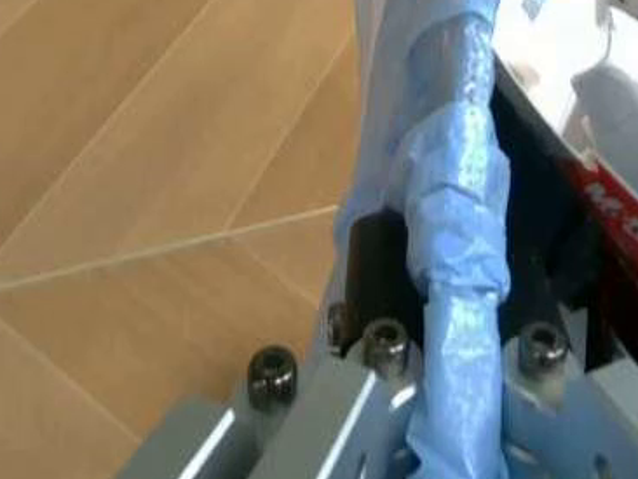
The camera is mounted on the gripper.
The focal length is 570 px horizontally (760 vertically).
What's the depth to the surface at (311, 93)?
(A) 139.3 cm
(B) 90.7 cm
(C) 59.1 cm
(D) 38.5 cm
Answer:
C
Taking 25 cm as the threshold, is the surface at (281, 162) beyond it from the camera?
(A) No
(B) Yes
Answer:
B
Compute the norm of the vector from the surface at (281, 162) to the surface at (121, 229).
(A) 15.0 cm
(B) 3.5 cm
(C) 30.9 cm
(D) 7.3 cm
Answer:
A
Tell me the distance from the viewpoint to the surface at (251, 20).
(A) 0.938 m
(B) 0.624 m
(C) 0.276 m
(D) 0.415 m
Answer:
B
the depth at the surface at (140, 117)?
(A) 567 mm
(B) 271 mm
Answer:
A
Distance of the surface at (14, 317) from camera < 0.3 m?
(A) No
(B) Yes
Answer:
A
